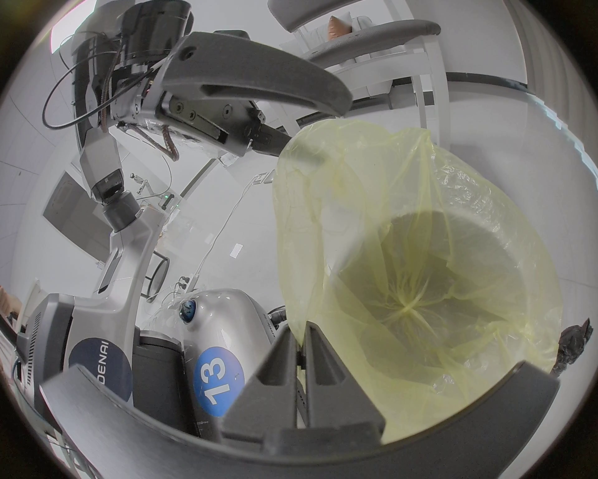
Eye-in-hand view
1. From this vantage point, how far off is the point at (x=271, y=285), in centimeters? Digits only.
53.9
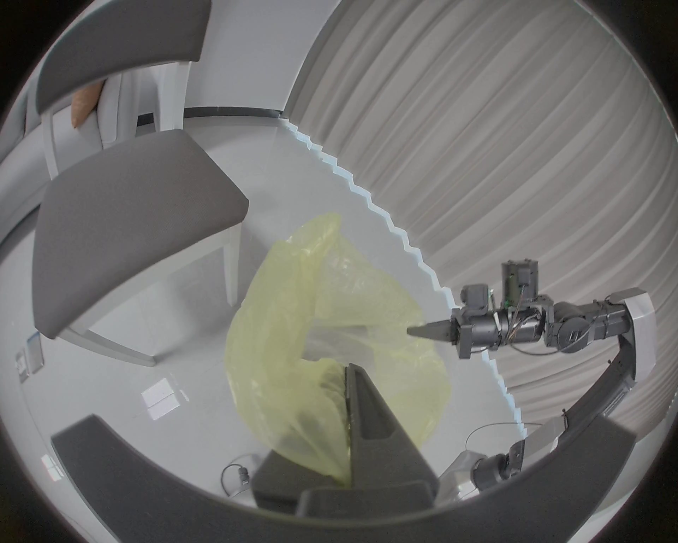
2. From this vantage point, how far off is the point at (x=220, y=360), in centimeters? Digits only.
47.1
